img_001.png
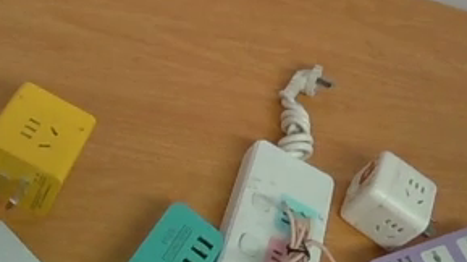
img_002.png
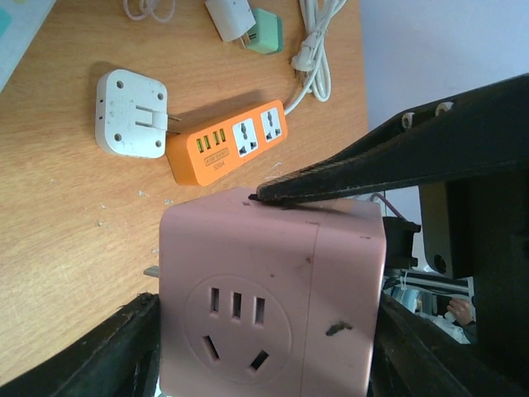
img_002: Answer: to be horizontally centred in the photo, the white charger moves right.
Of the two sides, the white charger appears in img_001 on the right.
